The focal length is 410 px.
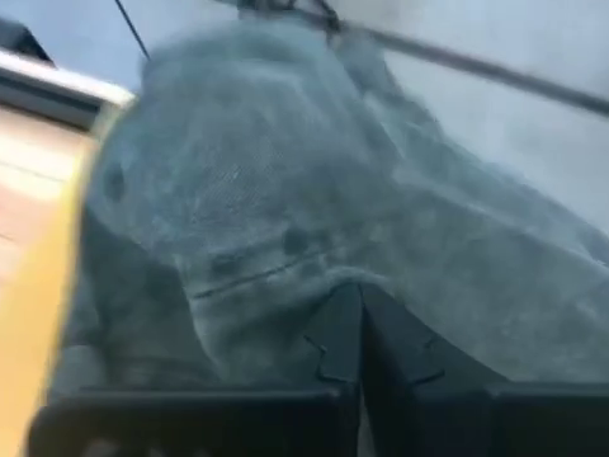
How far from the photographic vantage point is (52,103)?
263mm

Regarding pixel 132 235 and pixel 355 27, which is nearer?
pixel 132 235

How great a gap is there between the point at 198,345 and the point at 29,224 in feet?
0.65

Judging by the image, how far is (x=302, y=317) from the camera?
111 mm

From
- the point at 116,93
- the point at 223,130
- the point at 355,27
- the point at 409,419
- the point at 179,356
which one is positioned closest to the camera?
the point at 409,419

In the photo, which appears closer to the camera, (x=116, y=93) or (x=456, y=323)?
(x=456, y=323)

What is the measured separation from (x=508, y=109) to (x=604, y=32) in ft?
1.94

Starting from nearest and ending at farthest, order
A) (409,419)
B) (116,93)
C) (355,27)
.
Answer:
(409,419) → (116,93) → (355,27)

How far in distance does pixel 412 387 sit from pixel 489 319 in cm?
7.0

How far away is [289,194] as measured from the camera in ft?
0.40

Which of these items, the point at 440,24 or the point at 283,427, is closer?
the point at 283,427

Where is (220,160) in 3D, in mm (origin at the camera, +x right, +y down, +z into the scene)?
(-25, -21, 126)

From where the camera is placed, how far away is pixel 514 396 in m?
0.04

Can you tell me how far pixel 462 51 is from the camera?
1.44 meters

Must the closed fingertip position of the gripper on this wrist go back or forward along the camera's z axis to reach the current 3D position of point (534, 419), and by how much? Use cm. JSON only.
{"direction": "back", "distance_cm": 7.4}

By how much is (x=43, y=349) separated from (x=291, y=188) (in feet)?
0.47

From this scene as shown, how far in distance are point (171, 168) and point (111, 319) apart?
0.05 m

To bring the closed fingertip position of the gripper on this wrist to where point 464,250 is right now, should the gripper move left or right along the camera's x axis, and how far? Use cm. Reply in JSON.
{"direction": "right", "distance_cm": 3.4}

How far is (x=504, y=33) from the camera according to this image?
1.48 meters

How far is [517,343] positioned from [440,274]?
0.03m

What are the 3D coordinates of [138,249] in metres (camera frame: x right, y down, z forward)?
(-0.046, 0.006, 0.117)

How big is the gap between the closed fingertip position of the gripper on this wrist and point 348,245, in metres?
0.02

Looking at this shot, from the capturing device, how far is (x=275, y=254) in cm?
11.6

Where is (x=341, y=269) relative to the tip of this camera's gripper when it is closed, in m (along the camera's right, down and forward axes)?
(-0.004, -0.007, 0.009)

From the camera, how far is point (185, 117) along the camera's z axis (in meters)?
0.13

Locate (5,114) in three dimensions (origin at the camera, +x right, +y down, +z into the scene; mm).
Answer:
(-196, -75, 276)

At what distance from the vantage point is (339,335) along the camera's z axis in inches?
2.91
